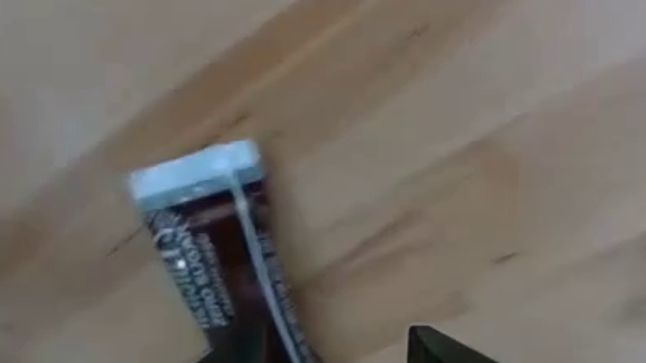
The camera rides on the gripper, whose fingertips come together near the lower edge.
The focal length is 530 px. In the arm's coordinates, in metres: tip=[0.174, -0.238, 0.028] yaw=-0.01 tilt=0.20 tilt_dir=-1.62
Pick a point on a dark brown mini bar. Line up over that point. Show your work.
Dark brown mini bar: at (231, 268)
Where the gripper would land: (332, 262)
Error right in the image ≈ -0.025 m
Error up in the image ≈ 0.003 m
Image right, in the arm's axes = (cos(yaw), sin(yaw)) = (cos(-0.01), sin(-0.01)) = (1.000, -0.010)
Image up, in the arm's axes = (-sin(yaw), cos(yaw)) = (0.010, 1.000)
Move = error right · image right + error up · image up = -0.025 · (1.000, -0.010) + 0.003 · (0.010, 1.000) = (-0.025, 0.003) m
New position = tip + move = (0.174, -0.238) + (-0.025, 0.003) = (0.149, -0.235) m
Distance to move = √((-0.025)² + 0.003²) = 0.025 m
Lined up already (within 0.02 m)? 0.025 ≥ 0.02, so no
